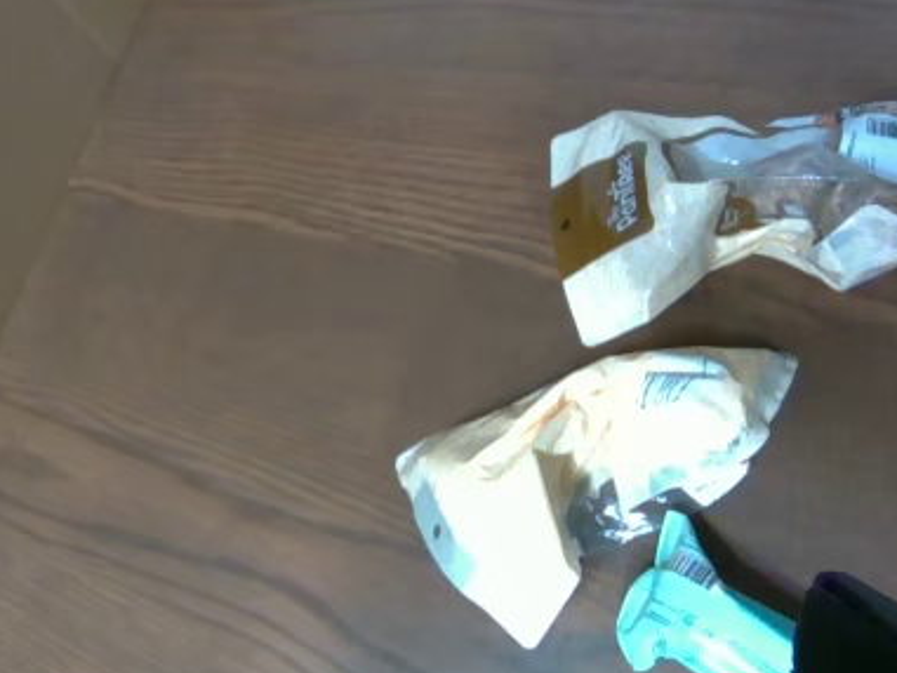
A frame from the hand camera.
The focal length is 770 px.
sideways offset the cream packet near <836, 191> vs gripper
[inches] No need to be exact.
10 in to the right
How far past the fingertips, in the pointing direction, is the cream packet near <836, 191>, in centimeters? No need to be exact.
around 30 cm
